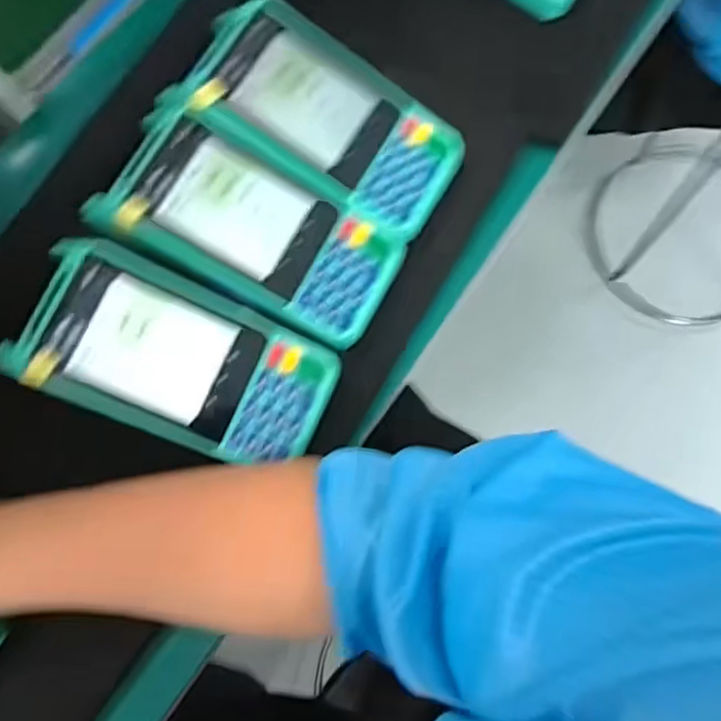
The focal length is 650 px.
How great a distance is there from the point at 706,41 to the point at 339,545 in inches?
25.33

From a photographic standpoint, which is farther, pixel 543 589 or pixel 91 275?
pixel 91 275

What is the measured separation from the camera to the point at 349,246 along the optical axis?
37.0 centimetres

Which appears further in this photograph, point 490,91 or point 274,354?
point 490,91

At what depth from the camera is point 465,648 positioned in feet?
0.827

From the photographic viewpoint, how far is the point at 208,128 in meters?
0.365

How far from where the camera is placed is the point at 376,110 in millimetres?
387

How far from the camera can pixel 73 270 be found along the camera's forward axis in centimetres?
33.9

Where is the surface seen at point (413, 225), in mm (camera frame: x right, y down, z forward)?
(32, -80, 383)

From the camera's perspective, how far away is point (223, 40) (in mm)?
375

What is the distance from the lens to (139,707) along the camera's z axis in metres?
0.344

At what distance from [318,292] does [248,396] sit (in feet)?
0.225

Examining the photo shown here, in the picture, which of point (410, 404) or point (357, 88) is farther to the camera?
point (410, 404)

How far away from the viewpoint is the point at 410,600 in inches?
10.42

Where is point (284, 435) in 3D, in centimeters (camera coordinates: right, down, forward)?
(-4.0, 4.0, 34.9)

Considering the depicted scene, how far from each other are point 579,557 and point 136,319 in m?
0.242

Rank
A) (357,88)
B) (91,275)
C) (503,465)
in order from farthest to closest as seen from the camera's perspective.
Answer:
(357,88), (91,275), (503,465)

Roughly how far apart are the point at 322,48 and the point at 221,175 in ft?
0.326

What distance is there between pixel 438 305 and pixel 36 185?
26.4 cm

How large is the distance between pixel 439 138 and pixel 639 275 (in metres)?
1.010

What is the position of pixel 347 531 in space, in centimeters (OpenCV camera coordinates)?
(-0.6, 7.6, 28.7)

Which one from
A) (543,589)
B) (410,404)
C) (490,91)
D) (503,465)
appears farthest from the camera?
(410,404)

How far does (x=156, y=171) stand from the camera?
13.98 inches
